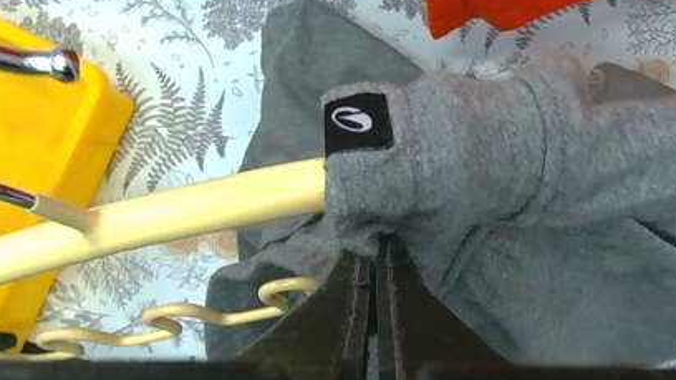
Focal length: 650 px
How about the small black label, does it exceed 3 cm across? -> Nope.
